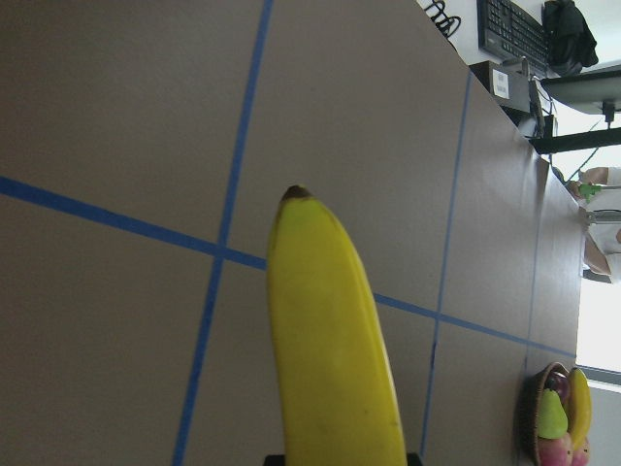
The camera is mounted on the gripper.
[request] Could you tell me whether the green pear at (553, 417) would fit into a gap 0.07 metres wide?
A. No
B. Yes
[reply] B
